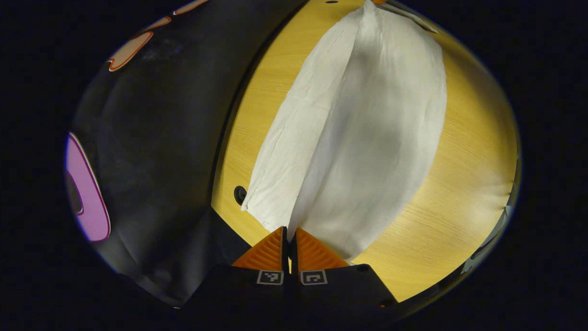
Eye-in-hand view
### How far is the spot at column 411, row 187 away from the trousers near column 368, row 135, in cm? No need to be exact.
10 cm

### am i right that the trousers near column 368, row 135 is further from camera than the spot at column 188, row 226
no

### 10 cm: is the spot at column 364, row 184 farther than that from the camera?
yes

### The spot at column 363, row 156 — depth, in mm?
179 mm

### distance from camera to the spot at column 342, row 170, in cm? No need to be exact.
19 cm

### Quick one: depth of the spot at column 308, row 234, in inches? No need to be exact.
5 in

